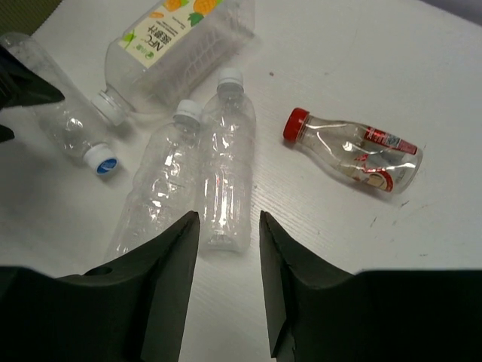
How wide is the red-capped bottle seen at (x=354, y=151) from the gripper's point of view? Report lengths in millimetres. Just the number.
59
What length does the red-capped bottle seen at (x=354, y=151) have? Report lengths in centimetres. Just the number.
14.8
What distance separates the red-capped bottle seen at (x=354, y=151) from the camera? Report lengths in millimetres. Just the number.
326
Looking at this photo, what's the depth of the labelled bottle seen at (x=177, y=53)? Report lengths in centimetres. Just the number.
32.6
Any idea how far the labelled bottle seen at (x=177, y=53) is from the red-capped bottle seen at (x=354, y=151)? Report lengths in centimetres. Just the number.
22.5
